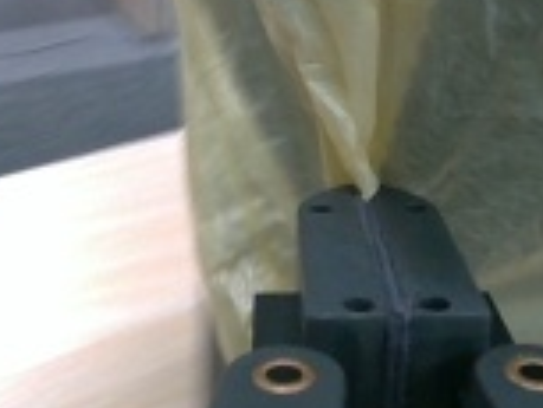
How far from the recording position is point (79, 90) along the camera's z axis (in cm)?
158.8

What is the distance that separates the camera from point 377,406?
8.2cm

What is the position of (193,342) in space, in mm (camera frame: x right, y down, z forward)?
(-33, 59, 328)

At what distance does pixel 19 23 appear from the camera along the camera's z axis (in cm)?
177.5

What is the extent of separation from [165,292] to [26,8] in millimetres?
1649

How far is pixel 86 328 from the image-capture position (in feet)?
1.071

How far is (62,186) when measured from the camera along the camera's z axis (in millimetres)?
393

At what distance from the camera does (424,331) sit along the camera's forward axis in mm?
80

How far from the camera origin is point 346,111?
0.368 feet

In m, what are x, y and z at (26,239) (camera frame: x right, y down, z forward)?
(-0.113, 0.016, 0.361)

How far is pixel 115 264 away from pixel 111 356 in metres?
0.053

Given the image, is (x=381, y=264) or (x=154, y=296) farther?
(x=154, y=296)

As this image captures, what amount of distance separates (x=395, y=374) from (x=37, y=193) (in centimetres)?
33.2

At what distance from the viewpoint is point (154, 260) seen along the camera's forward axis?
0.361 m

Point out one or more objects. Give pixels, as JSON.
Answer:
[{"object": "yellow film", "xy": [331, 111]}]

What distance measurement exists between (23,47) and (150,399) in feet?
5.007
